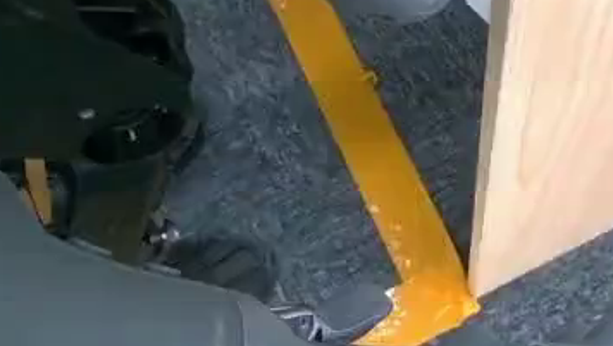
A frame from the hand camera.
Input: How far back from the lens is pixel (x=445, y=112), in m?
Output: around 0.803 m
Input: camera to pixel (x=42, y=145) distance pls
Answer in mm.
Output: around 375 mm
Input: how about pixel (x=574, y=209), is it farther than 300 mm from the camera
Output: yes
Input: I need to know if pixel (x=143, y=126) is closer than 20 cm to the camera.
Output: no
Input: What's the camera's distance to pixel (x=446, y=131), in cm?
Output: around 79.4 cm
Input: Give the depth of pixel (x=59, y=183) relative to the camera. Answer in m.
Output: around 0.451 m
